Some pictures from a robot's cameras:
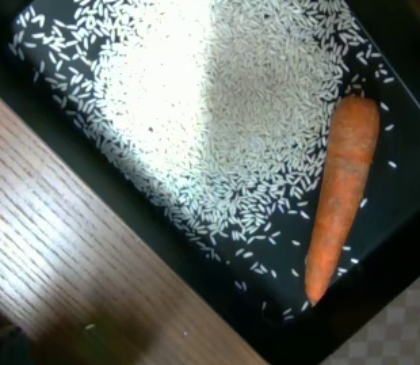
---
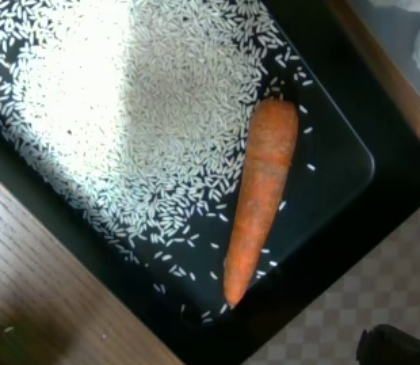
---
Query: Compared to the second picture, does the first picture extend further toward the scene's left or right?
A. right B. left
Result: B.
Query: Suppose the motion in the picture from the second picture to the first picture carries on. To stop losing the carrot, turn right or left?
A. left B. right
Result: B.
